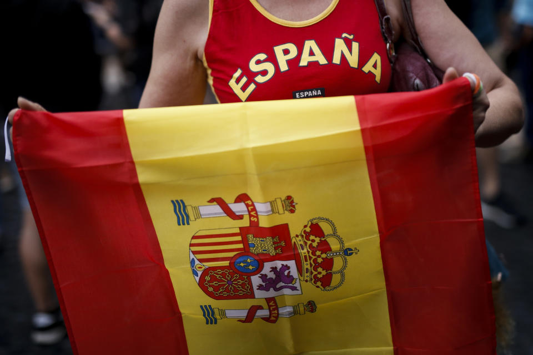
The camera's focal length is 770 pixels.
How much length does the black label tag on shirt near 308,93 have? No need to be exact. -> 6 cm
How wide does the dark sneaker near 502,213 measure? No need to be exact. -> 10 cm
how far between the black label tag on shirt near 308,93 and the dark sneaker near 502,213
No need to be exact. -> 192 cm
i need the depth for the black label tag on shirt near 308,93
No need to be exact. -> 147 cm
